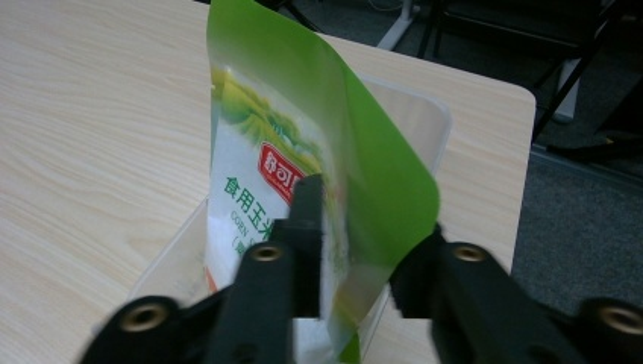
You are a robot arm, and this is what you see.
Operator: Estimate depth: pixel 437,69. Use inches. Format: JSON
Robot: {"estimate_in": 16.4}
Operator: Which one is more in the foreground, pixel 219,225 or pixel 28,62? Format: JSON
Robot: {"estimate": "pixel 219,225"}
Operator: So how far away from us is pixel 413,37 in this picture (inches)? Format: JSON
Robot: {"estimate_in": 59.5}
